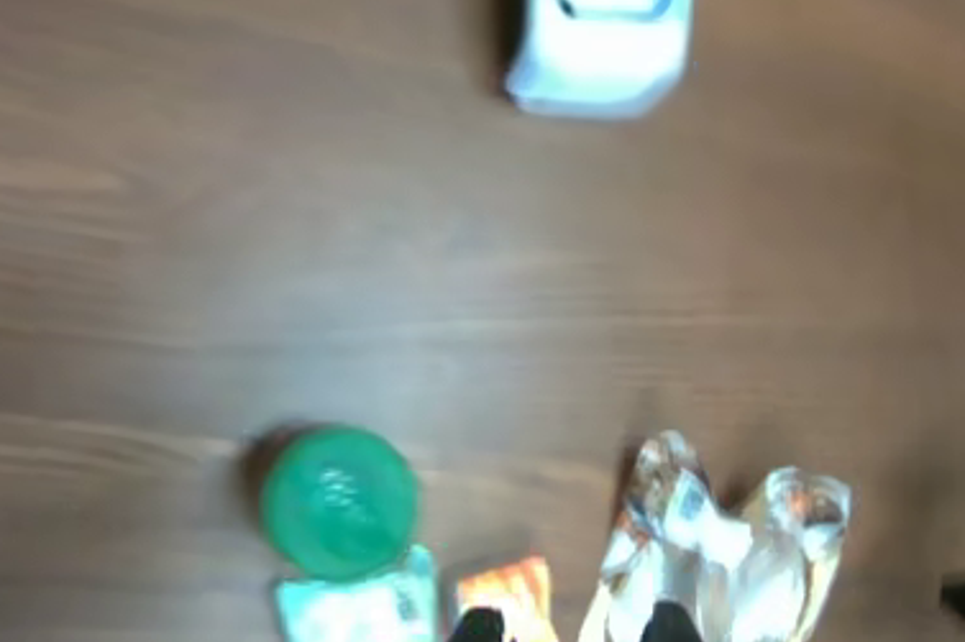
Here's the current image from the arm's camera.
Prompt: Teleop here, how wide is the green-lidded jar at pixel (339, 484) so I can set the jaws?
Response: Roughly 6.5 cm.

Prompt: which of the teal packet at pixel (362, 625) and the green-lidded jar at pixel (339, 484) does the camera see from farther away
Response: The farther one is the teal packet.

